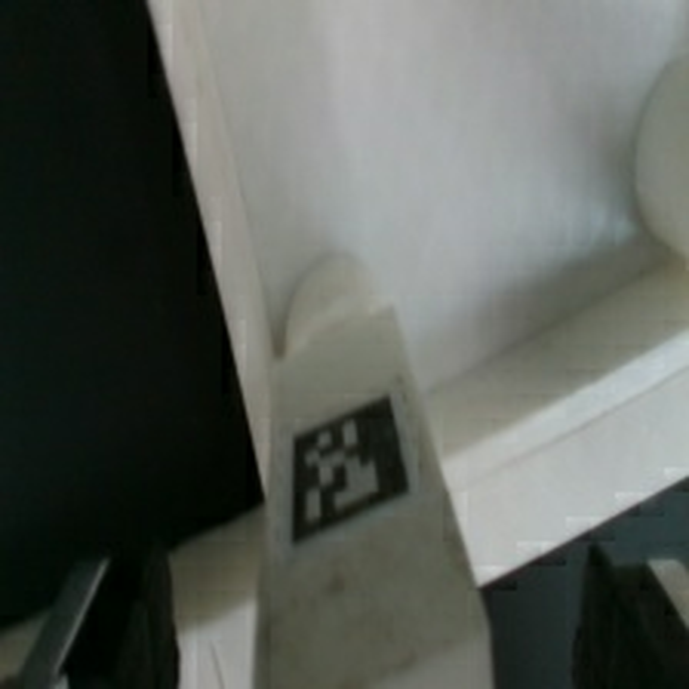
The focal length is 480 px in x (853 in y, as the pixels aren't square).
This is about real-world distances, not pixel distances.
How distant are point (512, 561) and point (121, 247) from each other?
4.96 inches

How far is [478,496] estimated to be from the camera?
0.460ft

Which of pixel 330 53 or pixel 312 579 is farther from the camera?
pixel 330 53

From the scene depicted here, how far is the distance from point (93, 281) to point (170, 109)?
0.121ft

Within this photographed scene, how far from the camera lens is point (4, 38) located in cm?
12.7

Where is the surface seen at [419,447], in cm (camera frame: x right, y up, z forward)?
(1.3, -1.1, 8.7)

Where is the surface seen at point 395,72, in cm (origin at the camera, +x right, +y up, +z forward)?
(1.3, 4.3, 13.9)

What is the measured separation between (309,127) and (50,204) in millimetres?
73

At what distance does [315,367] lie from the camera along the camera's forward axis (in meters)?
0.114

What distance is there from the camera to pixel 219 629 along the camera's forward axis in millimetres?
140

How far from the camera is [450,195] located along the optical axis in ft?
0.485

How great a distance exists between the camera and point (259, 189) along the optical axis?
0.141 meters

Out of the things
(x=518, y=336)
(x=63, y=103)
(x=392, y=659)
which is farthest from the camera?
(x=518, y=336)

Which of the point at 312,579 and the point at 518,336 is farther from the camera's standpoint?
the point at 518,336

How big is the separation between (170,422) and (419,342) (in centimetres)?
8.0

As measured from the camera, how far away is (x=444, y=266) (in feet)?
0.498

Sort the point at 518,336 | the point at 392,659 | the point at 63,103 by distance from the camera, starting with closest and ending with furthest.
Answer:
the point at 392,659 → the point at 63,103 → the point at 518,336

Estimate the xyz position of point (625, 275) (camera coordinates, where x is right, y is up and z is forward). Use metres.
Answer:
(0.090, 0.012, 0.158)

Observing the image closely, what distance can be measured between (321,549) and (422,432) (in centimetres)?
2.3

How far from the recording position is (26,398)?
0.147 m

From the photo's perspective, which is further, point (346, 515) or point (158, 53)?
point (158, 53)

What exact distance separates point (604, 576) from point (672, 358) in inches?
3.12

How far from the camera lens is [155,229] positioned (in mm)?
141
